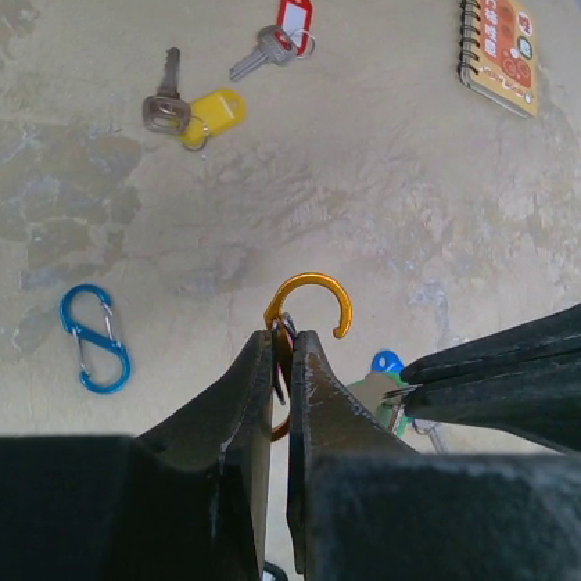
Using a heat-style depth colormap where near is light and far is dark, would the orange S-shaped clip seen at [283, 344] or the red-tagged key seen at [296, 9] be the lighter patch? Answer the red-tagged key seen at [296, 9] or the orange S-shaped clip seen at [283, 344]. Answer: The orange S-shaped clip.
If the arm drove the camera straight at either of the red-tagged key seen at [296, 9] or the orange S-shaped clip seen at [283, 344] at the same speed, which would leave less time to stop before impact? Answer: The orange S-shaped clip.
